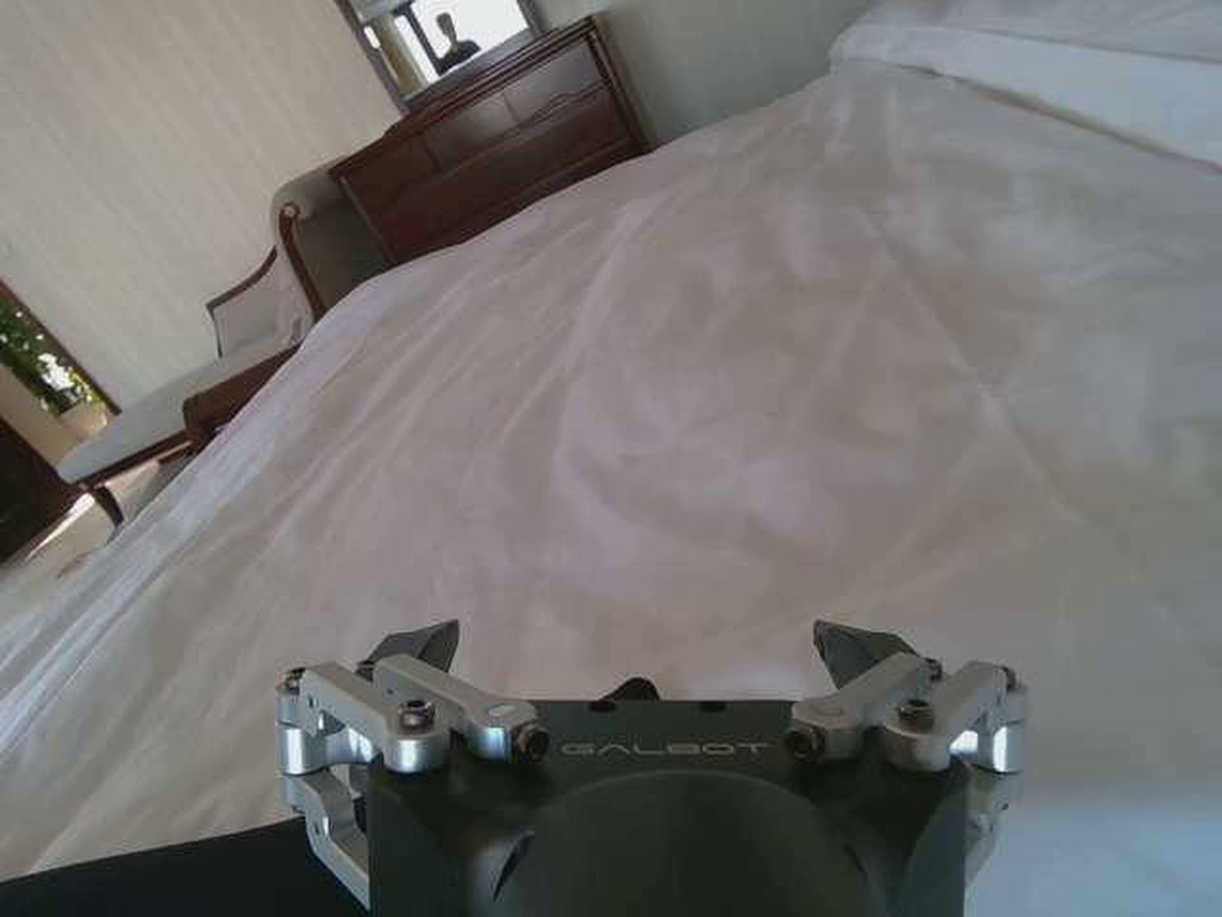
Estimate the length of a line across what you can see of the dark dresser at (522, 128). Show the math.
True size ≈ 112.6 cm
Opposite edges: (358, 209), (619, 81)
Apparent size = √((619 − 358)² + (209 − 81)²) = 291 px
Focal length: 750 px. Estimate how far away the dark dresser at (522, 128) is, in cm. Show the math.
Distance from the camera = focal length × true size ÷ apparent size = 750 × 112.6 ÷ 291 = 290.2 cm
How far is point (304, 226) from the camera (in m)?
2.83
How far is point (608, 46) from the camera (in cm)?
259.9
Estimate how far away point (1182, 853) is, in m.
0.18
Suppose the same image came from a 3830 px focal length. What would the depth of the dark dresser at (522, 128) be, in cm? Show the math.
Distance from the camera = focal length × true size ÷ apparent size = 3830 × 112.6 ÷ 291 = 1482.0 cm
